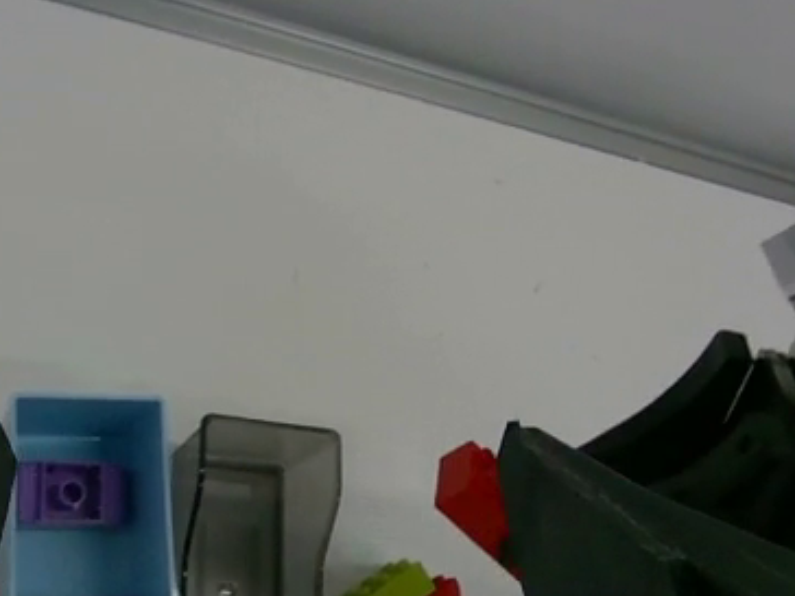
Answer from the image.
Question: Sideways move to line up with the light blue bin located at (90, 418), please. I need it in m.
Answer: left 0.094

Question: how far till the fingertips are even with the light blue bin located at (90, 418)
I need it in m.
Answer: 0.170

